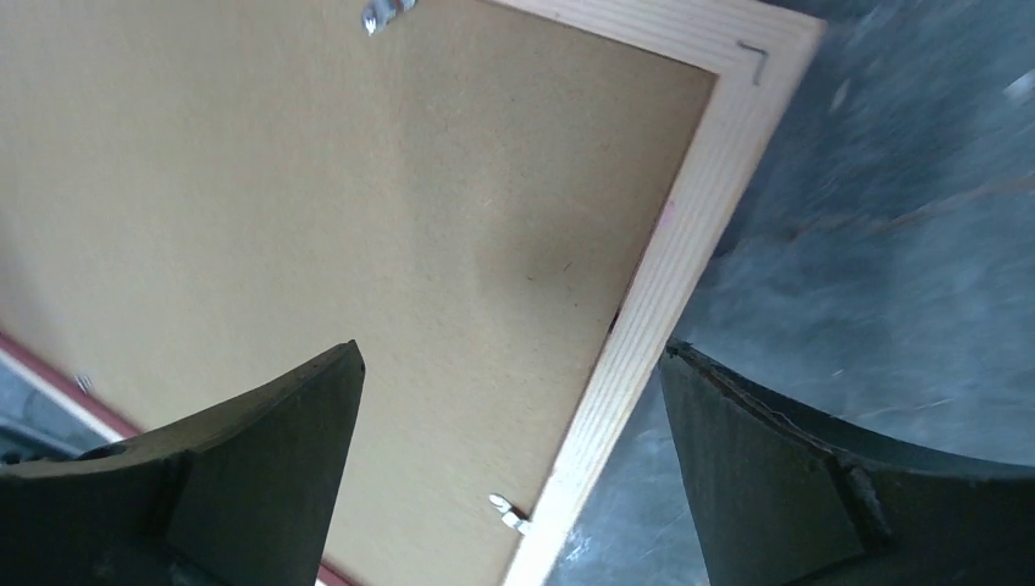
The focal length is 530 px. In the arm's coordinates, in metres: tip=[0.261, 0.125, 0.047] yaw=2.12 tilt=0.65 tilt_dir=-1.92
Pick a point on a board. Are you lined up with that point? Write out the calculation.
Board: at (366, 220)
Where the gripper would land if lowered vertically: (552, 310)
Error right in the image ≈ -0.077 m
Error up in the image ≈ 0.022 m
Image right, in the arm's axes = (cos(yaw), sin(yaw)) = (cos(2.12), sin(2.12)) = (-0.522, 0.853)
Image up, in the arm's axes = (-sin(yaw), cos(yaw)) = (-0.853, -0.522)
Move = error right × image right + error up × image up = -0.077 × (-0.522, 0.853) + 0.022 × (-0.853, -0.522) = (0.021, -0.077) m
New position = tip + move = (0.261, 0.125) + (0.021, -0.077) = (0.282, 0.048) m
Distance to move = √(0.021² + (-0.077)²) = 0.080 m
Lined up (within 0.02 m)? 0.080 ≥ 0.02, so no
